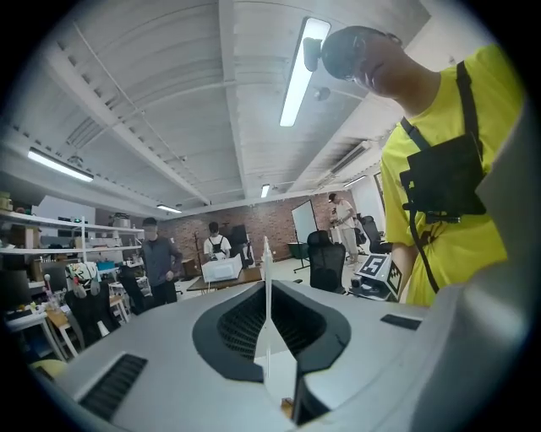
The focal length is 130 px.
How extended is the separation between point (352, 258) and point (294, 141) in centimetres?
330.8

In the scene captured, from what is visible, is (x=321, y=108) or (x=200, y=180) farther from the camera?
(x=200, y=180)

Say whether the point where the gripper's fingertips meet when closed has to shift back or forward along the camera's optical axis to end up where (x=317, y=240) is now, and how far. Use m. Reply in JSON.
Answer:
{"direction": "forward", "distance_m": 1.395}

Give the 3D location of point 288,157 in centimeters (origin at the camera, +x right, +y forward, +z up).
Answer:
(45.0, 300.9, 149.1)

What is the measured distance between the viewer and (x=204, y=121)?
4.736 ft

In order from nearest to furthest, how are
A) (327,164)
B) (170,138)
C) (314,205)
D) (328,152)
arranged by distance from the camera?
(170,138) → (328,152) → (327,164) → (314,205)

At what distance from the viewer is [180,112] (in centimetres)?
116.4

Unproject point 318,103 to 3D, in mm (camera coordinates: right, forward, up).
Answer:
(713, 1474, 1707)

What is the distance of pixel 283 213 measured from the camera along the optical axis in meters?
5.408

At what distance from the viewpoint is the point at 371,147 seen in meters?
2.416

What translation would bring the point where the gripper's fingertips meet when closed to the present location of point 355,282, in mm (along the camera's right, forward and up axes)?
(176, 119, -89)

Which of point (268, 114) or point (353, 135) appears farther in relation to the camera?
point (353, 135)

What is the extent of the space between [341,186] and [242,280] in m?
6.040

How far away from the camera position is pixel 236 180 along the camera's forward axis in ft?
12.231

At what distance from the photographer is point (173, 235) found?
173.37 inches

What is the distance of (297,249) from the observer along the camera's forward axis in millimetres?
4821

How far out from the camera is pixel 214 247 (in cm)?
228.2

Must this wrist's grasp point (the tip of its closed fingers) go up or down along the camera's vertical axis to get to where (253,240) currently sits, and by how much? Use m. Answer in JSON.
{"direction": "down", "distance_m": 0.885}

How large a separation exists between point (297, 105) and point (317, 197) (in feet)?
15.809

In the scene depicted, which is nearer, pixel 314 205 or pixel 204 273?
pixel 204 273

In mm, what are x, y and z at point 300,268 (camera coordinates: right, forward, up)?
(891, 3609, -1565)

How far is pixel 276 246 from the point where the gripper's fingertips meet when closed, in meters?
5.186

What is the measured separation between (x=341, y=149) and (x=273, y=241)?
401.3cm

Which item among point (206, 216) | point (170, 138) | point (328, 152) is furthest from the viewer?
point (206, 216)

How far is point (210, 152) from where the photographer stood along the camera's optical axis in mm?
2177

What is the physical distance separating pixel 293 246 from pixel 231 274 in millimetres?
3723

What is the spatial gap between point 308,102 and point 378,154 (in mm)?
3728
